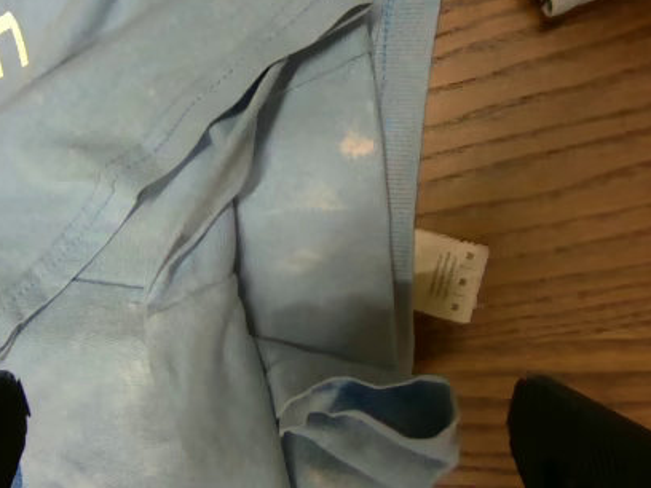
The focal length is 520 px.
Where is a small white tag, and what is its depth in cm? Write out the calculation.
Position in the image: (450, 260)
Opposite edges: (434, 314), (453, 238)
Size in pixels = √((453 − 434)² + (314 − 238)²) = 78 px
Actual size ≈ 2.6 cm
Depth = focal length × actual size / size in pixels = 520 × 2.6 / 78 = 17.3 cm
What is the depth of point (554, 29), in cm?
16.0
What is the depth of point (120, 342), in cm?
18.2
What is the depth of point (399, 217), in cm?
17.0
